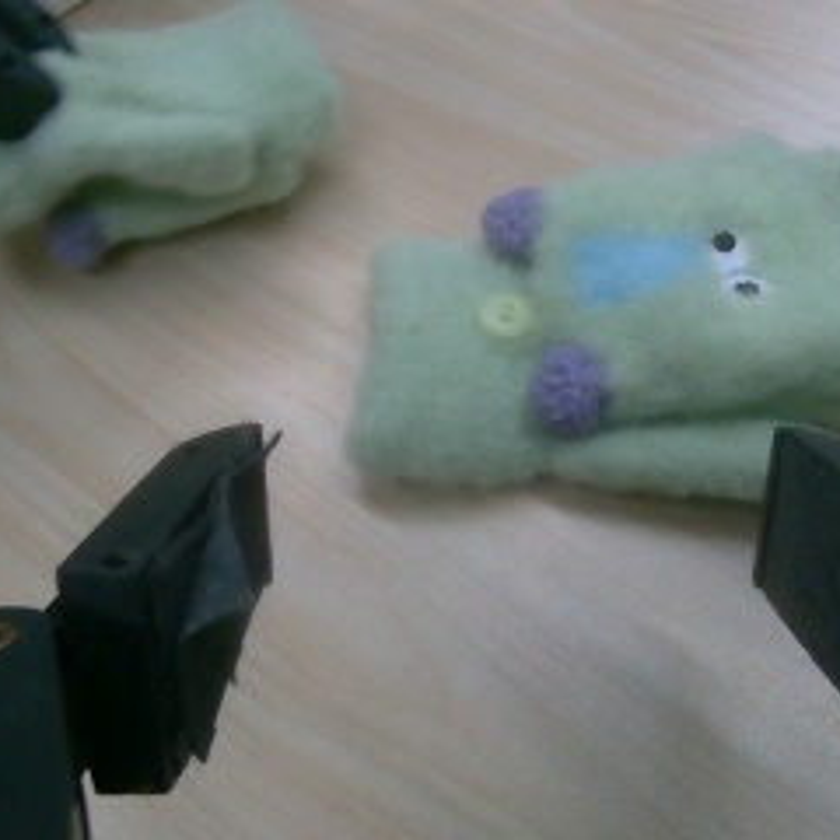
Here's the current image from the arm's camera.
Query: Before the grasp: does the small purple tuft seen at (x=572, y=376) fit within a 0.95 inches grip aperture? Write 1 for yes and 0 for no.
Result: 1
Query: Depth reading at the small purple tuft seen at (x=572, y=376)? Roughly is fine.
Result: 5 inches
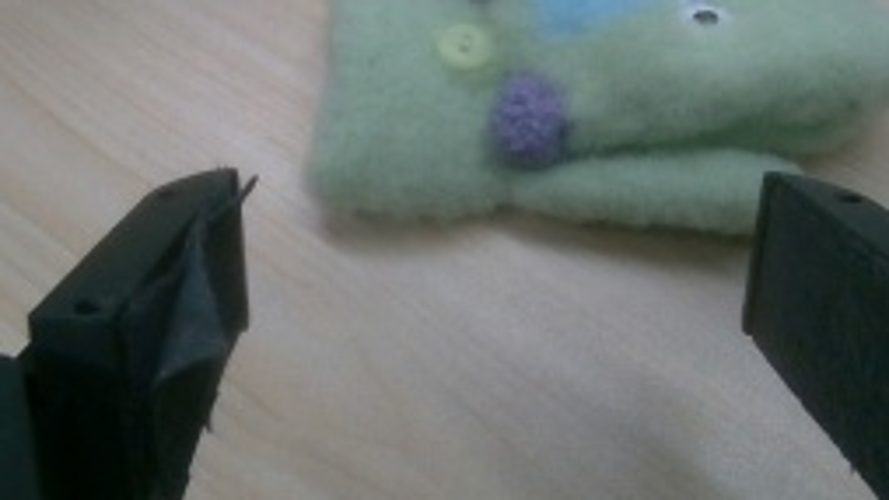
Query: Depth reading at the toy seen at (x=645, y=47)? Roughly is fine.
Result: 5 inches
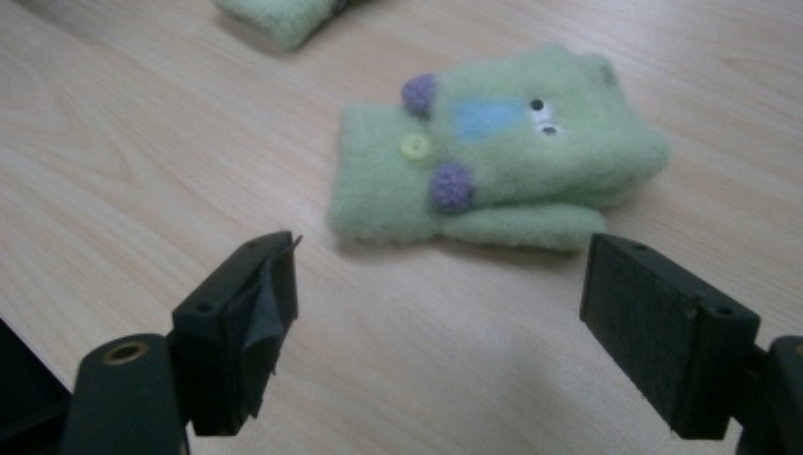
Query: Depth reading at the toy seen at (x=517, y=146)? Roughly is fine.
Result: 5 inches
